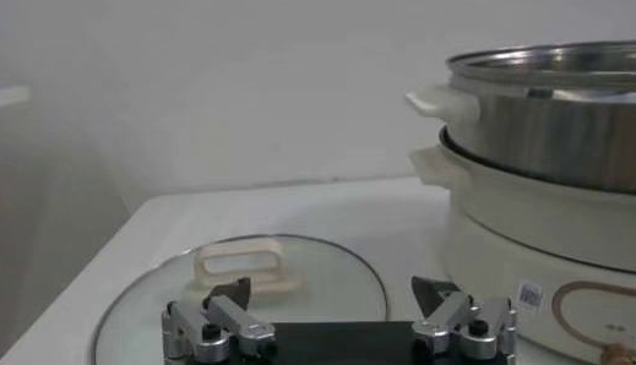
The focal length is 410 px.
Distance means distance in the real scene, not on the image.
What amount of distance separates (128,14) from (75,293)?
1.376ft

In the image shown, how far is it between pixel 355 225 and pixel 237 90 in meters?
0.30

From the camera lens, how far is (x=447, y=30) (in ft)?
2.14

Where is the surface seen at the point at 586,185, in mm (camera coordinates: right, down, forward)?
(172, 2, 261)

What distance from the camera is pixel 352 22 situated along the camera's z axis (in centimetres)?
64.1

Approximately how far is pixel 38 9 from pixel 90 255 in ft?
1.40

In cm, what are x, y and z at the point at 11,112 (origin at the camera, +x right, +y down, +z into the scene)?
(-50.8, -11.7, 65.4)

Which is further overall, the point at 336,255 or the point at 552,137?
the point at 336,255

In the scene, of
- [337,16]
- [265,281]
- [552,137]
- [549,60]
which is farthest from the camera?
[337,16]

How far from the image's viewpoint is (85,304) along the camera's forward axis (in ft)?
1.45

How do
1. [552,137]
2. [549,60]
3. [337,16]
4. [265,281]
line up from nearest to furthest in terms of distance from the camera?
[552,137] → [265,281] → [549,60] → [337,16]

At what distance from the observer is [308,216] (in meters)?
0.60

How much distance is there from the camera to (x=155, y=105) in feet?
2.19

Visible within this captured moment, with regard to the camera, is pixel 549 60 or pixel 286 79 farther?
pixel 286 79

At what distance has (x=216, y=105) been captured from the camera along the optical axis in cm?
67.2

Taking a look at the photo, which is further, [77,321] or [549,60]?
[549,60]

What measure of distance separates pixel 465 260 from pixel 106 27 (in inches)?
24.14

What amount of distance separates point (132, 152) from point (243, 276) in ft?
1.33

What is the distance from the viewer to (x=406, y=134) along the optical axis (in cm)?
70.6

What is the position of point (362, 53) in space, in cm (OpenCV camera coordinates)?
(7.1, -20.7, 65.7)

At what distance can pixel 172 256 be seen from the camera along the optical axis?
1.710ft

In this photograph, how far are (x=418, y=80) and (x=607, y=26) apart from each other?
310 mm

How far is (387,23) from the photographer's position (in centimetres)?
64.4
